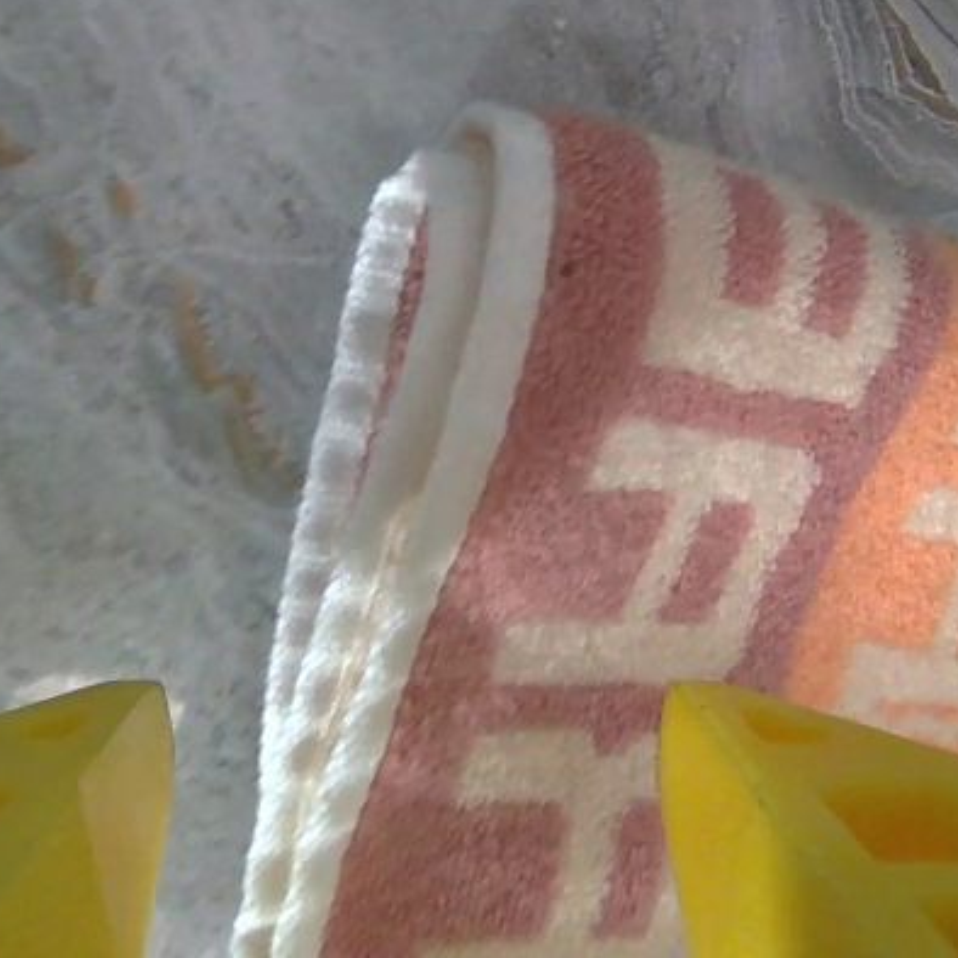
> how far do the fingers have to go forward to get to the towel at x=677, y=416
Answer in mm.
30 millimetres
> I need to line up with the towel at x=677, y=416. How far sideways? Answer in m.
Right 0.030 metres
